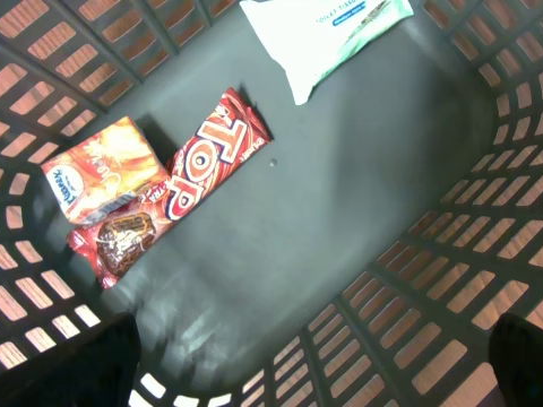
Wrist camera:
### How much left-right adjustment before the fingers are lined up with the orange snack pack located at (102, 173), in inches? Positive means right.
-5.1

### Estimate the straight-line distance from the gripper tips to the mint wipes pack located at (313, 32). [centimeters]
23.9

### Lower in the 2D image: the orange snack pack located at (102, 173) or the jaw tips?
the jaw tips

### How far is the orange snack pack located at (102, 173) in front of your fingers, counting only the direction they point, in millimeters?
141

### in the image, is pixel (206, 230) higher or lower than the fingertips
higher

